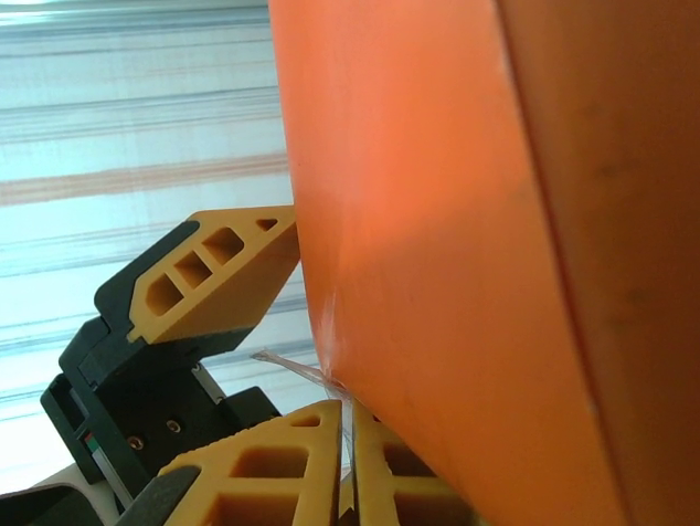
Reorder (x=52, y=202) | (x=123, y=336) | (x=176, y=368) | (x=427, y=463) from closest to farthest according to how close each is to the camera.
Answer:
(x=427, y=463)
(x=123, y=336)
(x=176, y=368)
(x=52, y=202)

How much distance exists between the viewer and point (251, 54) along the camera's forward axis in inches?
26.45

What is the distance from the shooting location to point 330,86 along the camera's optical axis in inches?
2.89

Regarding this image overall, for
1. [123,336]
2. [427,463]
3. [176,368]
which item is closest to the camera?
[427,463]

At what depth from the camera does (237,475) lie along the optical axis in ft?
0.21

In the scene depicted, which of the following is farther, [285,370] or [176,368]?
[285,370]

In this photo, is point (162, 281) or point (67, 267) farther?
point (67, 267)

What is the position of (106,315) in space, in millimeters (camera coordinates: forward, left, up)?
(130, 73, -16)

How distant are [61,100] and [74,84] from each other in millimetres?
30

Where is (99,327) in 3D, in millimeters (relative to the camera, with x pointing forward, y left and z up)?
(130, 76, -19)

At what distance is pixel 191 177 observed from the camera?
66.8 centimetres

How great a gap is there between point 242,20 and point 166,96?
165 mm

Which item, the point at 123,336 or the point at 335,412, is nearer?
the point at 335,412

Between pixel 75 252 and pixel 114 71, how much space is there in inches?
10.88

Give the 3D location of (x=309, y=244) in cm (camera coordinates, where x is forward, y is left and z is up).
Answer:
(10.5, 1.0, 0.4)

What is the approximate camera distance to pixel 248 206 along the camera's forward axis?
685 millimetres

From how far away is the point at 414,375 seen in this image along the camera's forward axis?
6.3 cm

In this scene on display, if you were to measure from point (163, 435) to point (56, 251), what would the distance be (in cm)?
63.6

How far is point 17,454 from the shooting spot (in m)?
0.64

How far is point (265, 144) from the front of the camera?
0.68 metres

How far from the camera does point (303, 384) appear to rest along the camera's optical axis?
0.71 m

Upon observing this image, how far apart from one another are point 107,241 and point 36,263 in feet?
0.34

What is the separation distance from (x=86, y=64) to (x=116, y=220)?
0.760ft
